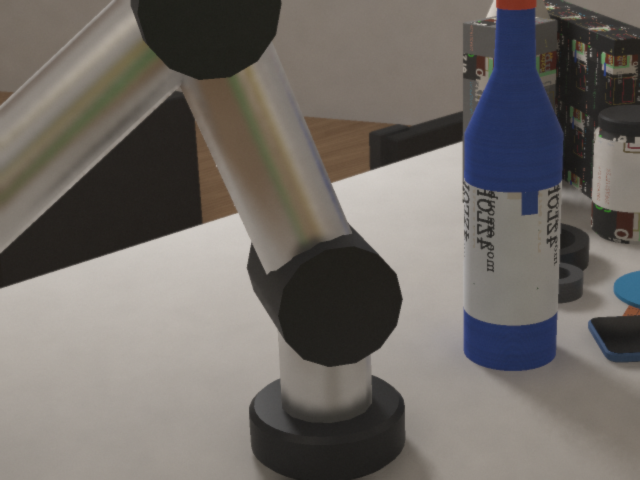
Camera-to-bottle near (512, 206) range? (Unit: mm) Roughly is fine.
913 mm.

Between the bottle near (512, 206) and point (417, 167), how far is it? (Unit: mm) Roughly is fine.
590 mm.

Could you estimate how far point (107, 401) is from the camera? (Unit: mm) Roughly is fine.
937 mm.

What distance separates point (417, 167) from the camera? (Unit: mm) Roughly is fine.
1499 mm.

